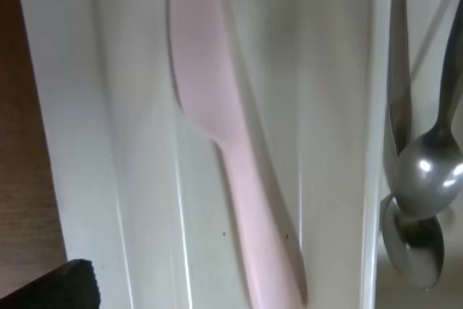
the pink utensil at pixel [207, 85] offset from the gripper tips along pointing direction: 7.8cm
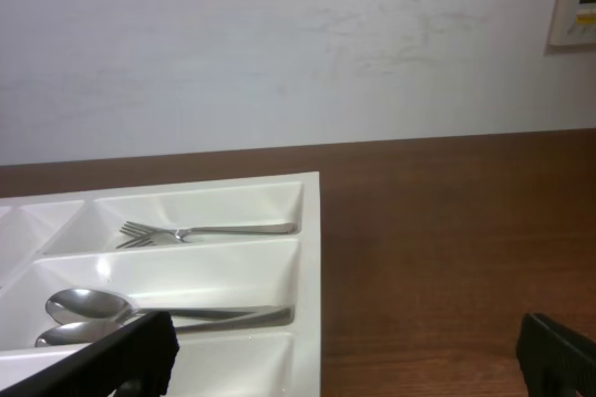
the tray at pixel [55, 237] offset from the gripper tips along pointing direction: 23.4cm
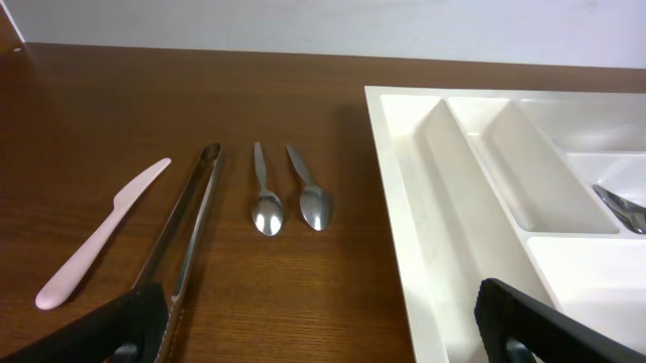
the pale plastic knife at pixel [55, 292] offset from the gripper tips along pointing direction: 10.5cm
